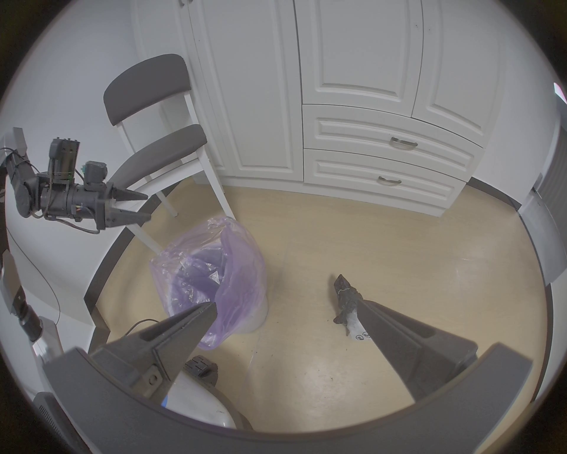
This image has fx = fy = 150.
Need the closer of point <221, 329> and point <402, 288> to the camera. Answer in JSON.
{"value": "point <221, 329>"}
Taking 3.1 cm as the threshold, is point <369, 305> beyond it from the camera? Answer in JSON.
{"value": true}
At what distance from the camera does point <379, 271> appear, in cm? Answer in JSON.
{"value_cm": 51}
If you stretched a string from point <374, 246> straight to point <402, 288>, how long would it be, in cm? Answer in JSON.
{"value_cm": 20}
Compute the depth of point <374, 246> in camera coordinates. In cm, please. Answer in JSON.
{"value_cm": 58}
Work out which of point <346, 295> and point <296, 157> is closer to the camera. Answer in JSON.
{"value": "point <346, 295>"}
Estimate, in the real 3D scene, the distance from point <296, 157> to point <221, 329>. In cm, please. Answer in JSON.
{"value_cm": 67}
